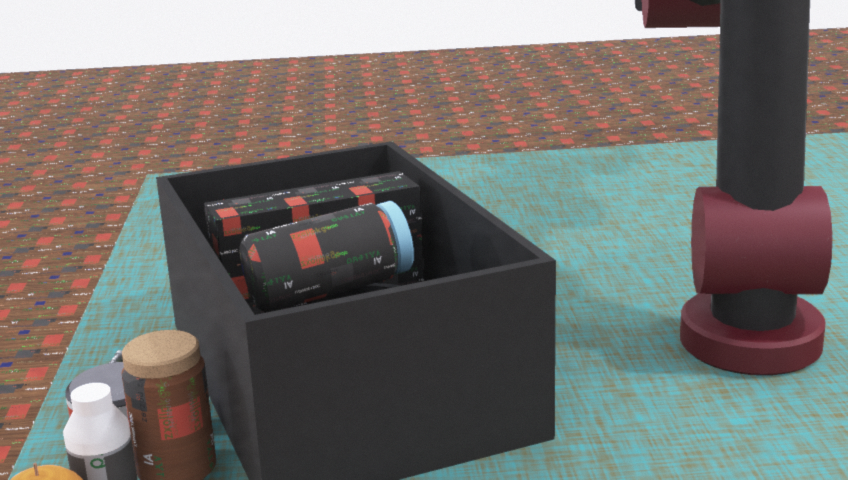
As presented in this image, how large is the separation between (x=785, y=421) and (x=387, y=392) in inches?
14.35

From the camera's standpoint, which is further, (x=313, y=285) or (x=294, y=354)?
(x=313, y=285)

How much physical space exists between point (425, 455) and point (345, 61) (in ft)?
14.685

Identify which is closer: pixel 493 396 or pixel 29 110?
pixel 493 396

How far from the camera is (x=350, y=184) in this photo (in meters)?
1.137

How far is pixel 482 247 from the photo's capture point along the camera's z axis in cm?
105.0

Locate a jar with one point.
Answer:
(168,406)

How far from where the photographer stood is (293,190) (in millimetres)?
1127

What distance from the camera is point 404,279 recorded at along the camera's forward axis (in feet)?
3.775

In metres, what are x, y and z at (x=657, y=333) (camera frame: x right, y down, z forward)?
(0.241, 0.097, 1.179)

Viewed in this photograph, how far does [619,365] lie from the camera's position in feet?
3.668

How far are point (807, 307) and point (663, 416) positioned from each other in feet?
0.737

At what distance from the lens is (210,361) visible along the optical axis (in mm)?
1043

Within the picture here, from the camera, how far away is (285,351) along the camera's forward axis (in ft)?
2.846

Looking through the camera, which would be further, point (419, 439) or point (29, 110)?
point (29, 110)

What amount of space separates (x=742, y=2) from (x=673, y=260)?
1.280ft

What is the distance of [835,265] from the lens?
1.324 metres

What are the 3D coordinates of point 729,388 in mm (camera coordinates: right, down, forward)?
(286, 139, 1069)
